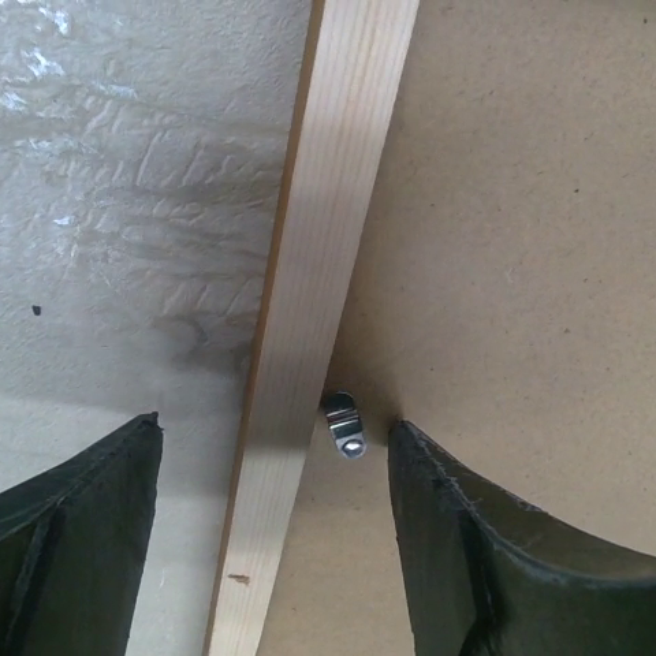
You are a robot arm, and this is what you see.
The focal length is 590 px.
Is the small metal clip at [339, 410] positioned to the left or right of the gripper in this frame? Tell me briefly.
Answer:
In this image, the small metal clip at [339, 410] sits on the gripper's right.
